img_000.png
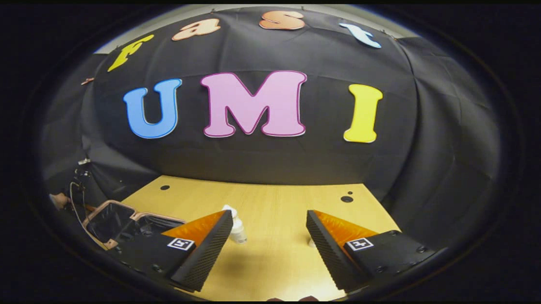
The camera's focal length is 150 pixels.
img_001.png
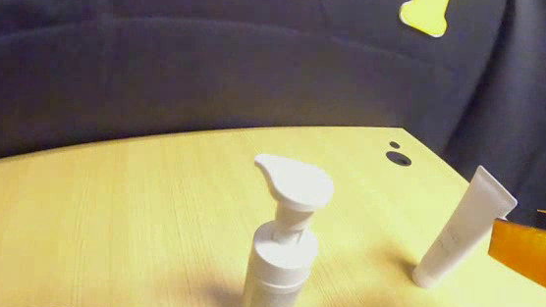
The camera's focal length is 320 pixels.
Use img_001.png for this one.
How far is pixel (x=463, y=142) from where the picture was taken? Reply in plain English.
The depth is 34.4 in.
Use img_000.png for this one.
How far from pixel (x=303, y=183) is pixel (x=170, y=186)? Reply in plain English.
My estimate is 27.0 in.
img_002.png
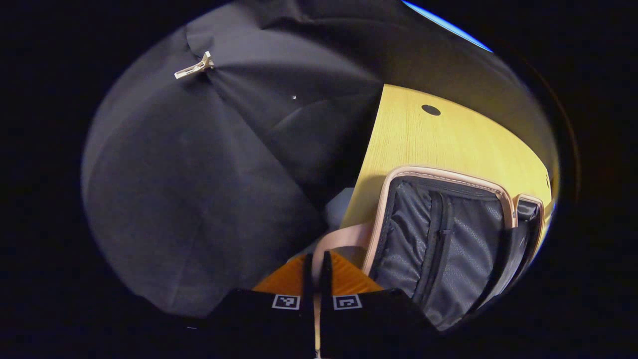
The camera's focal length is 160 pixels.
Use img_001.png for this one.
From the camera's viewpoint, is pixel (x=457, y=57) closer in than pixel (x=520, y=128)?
yes
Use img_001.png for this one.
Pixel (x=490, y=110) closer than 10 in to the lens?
no
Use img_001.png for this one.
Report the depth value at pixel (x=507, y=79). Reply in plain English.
28.0 in or so.
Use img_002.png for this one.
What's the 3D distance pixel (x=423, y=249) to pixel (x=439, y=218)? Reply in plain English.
Close to 2.3 in.
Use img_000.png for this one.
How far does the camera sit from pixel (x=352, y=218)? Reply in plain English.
The camera is 17.2 in from pixel (x=352, y=218).
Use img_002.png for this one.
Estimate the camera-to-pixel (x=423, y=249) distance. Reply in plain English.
About 6.6 in from the camera.
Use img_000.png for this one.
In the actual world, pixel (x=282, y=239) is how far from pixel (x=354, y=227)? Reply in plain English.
Best guess: 14.1 in.
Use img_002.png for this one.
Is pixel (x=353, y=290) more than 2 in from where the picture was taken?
yes
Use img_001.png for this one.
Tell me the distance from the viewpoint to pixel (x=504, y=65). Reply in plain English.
Looks like 27.5 in.
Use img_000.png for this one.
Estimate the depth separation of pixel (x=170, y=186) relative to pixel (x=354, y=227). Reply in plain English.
Pixel (x=170, y=186) is farther by 20.7 in.
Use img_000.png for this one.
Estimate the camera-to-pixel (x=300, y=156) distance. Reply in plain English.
23.2 in from the camera.
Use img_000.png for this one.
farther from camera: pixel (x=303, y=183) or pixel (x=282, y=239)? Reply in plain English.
Pixel (x=303, y=183) lies farther out.
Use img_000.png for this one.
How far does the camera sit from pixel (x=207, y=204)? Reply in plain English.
Estimated at 20.8 in.
